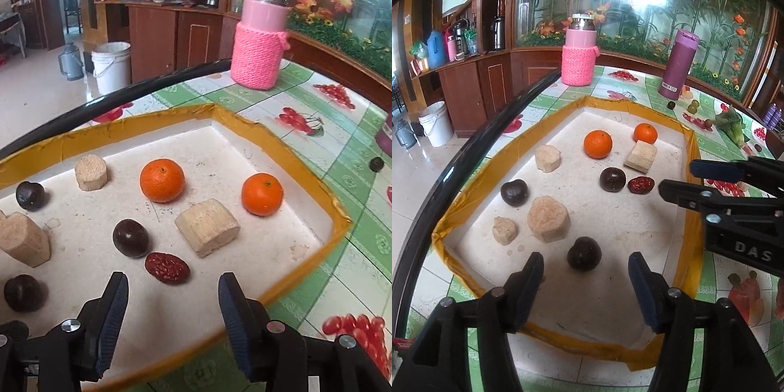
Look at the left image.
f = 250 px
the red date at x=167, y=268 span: 0.032 metres
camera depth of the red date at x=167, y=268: 0.160 metres
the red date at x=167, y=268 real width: 0.020 metres
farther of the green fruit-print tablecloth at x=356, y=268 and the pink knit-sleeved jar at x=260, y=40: the pink knit-sleeved jar
